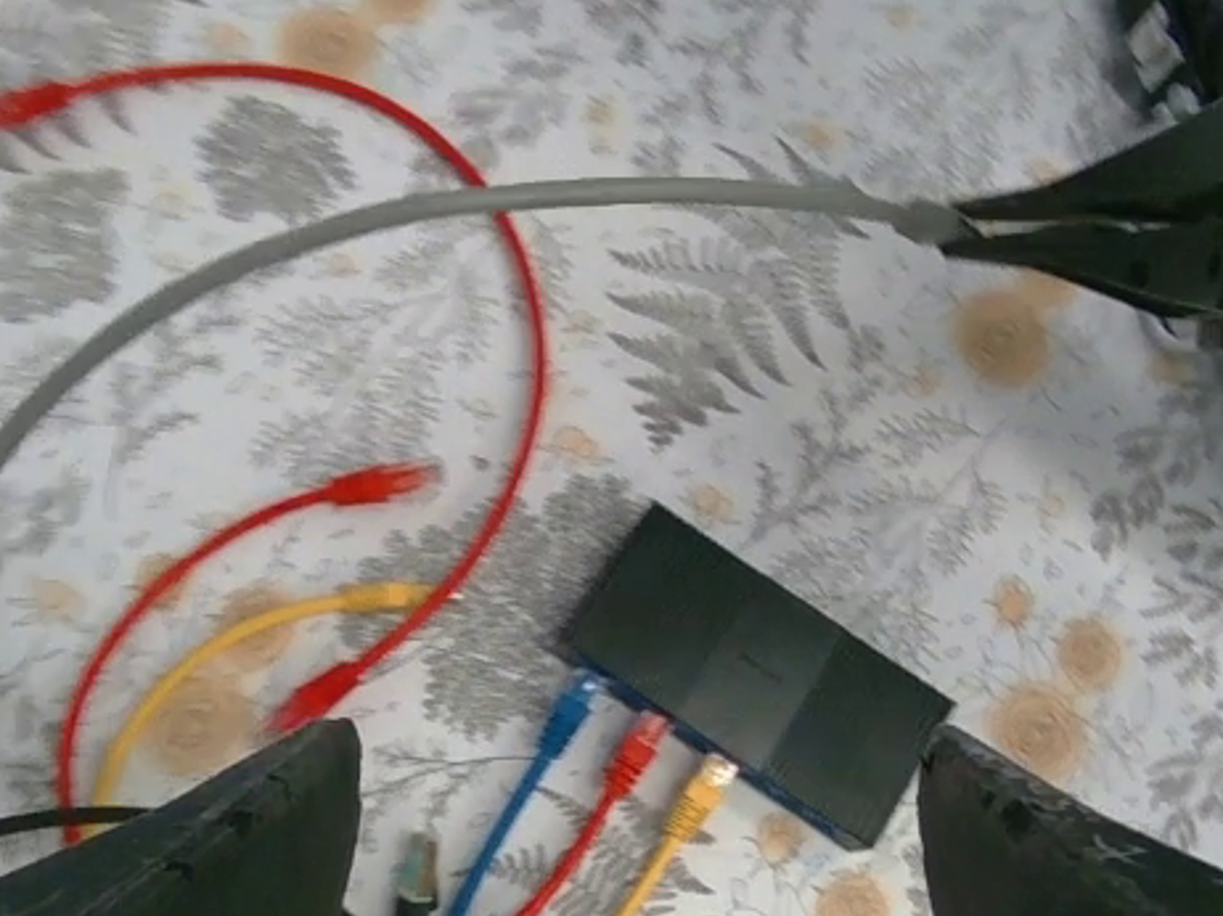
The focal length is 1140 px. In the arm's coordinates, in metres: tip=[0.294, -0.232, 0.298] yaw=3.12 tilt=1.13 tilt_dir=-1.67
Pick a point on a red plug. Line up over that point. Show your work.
Red plug: pixel (27, 101)
Spot straight below the gripper: (524, 843)
Gap right in the image ≈ -0.208 m
Gap up in the image ≈ 0.288 m
Image right, in the arm's axes = (cos(yaw), sin(yaw)) = (cos(3.12), sin(3.12)) = (-1.000, 0.022)
Image up, in the arm's axes = (-sin(yaw), cos(yaw)) = (-0.022, -1.000)
Move = gap right · image right + gap up · image up = -0.208 · (-1.000, 0.022) + 0.288 · (-0.022, -1.000) = (0.202, -0.293) m
Target = tip + move = (0.294, -0.232) + (0.202, -0.293) = (0.496, -0.525) m
Length of the move = √(0.202² + (-0.293)²) = 0.356 m
Already lined up (within 0.02 m)? 0.356 ≥ 0.02, so no
